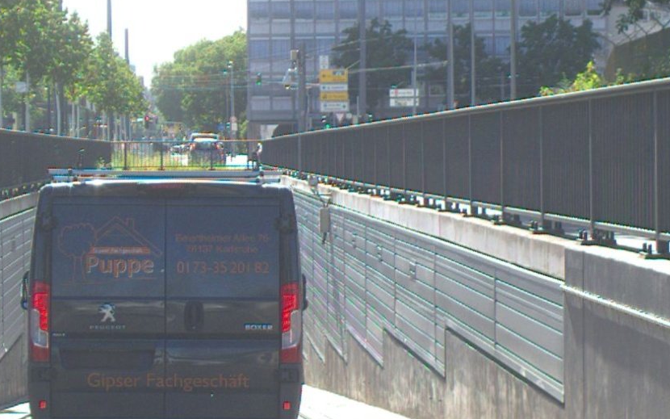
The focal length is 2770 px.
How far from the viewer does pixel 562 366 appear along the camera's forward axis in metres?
19.2

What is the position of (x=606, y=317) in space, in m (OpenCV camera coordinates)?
(1.68, 0.67, 17.24)

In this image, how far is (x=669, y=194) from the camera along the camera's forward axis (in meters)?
16.3

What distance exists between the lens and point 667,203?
16.2 meters

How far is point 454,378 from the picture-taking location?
27817 mm

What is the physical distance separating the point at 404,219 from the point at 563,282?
1568 centimetres

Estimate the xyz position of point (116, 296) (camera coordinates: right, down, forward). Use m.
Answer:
(-1.55, 0.62, 19.65)

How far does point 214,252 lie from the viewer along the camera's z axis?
1971 cm

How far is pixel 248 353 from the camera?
19.7 m

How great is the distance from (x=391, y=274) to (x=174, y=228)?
57.1ft

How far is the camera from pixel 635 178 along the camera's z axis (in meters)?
17.5

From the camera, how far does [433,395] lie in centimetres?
3019

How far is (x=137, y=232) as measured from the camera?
776 inches

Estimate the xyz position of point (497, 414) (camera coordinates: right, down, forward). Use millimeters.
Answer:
(1387, 1736, 23668)

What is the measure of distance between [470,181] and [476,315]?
302cm
